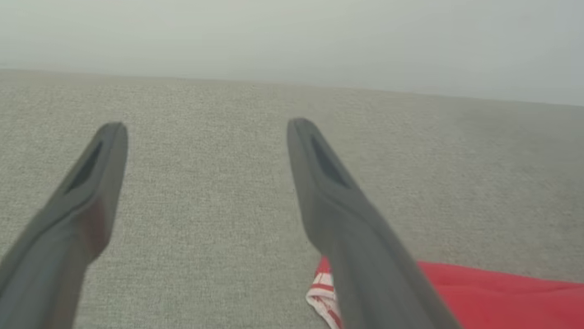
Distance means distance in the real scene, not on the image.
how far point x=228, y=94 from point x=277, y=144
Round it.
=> Approximately 4 inches.
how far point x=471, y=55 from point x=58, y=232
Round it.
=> Approximately 31 inches.
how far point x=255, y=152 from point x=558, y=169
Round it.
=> Approximately 12 inches.
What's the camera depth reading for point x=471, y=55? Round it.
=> Roughly 29 inches.
